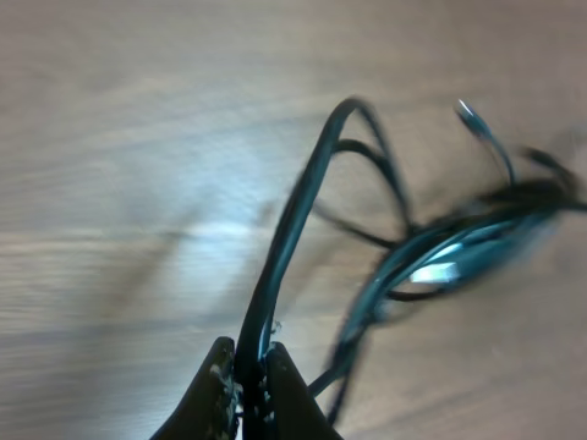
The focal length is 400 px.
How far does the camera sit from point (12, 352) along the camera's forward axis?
0.875ft

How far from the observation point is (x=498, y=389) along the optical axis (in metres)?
0.394

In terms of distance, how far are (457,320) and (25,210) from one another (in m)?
0.380

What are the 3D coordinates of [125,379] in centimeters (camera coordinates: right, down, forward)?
(-12.8, 12.1, 29.0)

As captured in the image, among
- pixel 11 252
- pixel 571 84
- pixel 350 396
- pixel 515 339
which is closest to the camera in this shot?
pixel 11 252

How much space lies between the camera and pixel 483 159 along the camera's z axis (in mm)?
404

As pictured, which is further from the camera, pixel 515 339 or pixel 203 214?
pixel 515 339

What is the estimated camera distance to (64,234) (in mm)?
282

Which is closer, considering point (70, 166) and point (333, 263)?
point (70, 166)

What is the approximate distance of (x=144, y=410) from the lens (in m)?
0.293

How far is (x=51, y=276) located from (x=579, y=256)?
49.6cm

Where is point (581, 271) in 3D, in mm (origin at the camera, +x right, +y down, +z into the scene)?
(295, 54, 433)

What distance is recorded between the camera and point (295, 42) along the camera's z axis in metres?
0.350

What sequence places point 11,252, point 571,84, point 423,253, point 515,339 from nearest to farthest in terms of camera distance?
point 11,252 < point 423,253 < point 515,339 < point 571,84

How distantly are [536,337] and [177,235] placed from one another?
361mm

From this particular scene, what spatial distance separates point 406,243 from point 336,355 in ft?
0.386

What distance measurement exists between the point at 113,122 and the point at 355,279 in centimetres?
23.9

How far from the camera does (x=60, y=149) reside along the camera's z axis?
28.5 centimetres

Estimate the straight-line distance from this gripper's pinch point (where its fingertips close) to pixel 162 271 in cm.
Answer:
22.8

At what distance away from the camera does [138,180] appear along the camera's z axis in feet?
0.989

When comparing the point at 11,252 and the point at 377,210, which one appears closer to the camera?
the point at 11,252

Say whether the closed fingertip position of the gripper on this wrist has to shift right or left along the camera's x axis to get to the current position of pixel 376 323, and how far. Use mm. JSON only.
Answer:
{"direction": "right", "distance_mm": 81}

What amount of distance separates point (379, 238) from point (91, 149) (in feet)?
0.829

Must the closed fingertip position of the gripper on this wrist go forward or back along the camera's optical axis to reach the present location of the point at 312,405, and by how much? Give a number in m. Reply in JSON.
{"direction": "back", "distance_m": 0.031}

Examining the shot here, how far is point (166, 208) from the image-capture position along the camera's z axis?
1.007 feet

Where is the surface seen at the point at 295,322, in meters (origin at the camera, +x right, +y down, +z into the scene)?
(0.001, 0.086, 0.334)

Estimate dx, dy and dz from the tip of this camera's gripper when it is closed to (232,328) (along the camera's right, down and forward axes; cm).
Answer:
(-4.0, 5.4, 22.3)
